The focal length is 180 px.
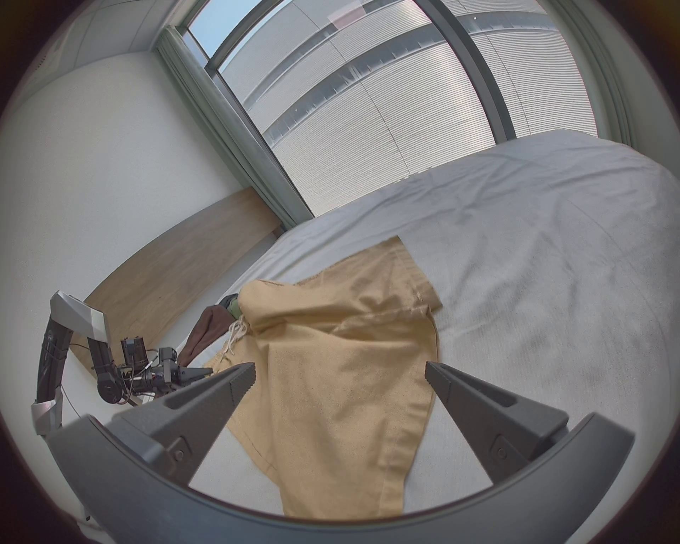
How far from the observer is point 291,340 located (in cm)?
23.8

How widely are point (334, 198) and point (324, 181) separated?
0.445ft

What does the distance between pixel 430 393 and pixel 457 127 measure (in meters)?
1.245

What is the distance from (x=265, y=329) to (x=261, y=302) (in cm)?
5.6

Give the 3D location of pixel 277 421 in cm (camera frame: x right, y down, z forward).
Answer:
(-6.3, 15.1, 14.8)

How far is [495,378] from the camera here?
0.362 ft

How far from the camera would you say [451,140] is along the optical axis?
2.626 feet

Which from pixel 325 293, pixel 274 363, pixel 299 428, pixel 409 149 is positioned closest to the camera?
pixel 299 428

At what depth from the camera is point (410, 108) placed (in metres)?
0.768

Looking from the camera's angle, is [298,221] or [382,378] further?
[298,221]

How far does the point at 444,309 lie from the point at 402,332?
0.185 feet

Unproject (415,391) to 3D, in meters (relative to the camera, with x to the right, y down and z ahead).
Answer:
(0.069, 0.108, 0.142)

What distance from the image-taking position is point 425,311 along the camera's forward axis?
196 millimetres

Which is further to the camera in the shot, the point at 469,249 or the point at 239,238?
the point at 239,238

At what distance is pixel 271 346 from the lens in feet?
0.752

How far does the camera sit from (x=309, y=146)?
1.071 m

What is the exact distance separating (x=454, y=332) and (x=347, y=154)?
1.190 meters

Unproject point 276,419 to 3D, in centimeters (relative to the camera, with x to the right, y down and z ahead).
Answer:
(-6.4, 15.0, 15.1)

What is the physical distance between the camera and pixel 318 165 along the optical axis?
3.723 feet

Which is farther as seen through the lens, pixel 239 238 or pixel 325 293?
pixel 239 238

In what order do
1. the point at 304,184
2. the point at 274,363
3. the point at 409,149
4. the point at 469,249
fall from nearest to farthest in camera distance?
the point at 274,363, the point at 469,249, the point at 409,149, the point at 304,184

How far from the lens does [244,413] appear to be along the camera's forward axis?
218 millimetres

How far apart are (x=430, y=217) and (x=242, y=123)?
1386mm
